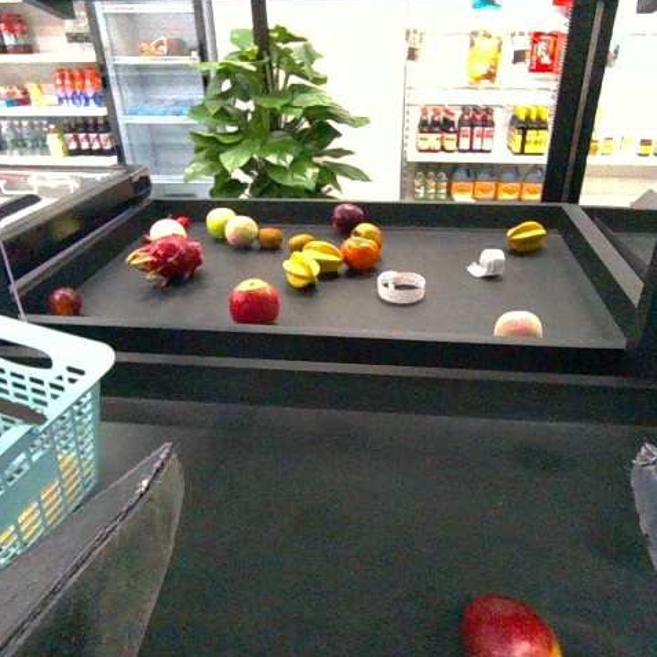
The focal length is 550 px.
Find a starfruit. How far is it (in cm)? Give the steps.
Pixel: (524, 237)
Endpoints: (510, 246), (544, 228)
Apparent size = sqrt((544 - 510)**2 + (246 - 228)**2) = 38 px
Real size ~ 9.2 cm
Depth = focal length * real size / apparent size = 550 * 9.2 / 38 = 133.2 cm
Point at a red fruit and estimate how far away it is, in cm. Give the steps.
Pixel: (172, 256)
Endpoints: (140, 268), (200, 250)
Apparent size = sqrt((200 - 140)**2 + (268 - 250)**2) = 63 px
Real size ~ 13.4 cm
Depth = focal length * real size / apparent size = 550 * 13.4 / 63 = 117.0 cm
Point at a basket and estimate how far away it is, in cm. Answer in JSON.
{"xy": [35, 463], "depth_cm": 52.0}
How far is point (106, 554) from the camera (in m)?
0.074
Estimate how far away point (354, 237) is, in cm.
126.4
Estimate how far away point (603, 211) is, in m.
1.482
